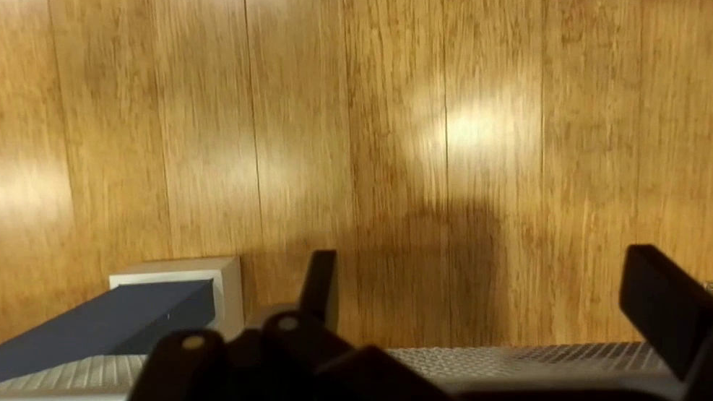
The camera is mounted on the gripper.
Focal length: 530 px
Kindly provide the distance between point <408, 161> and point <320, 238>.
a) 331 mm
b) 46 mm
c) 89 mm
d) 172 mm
d) 172 mm

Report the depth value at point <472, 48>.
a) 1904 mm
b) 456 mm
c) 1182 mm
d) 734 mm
d) 734 mm

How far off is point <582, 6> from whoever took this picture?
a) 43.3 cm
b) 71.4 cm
b) 71.4 cm

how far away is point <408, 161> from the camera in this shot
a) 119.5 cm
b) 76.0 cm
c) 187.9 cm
b) 76.0 cm

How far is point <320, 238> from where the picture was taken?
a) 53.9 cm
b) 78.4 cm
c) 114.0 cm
b) 78.4 cm

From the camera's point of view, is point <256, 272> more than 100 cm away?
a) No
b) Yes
a) No

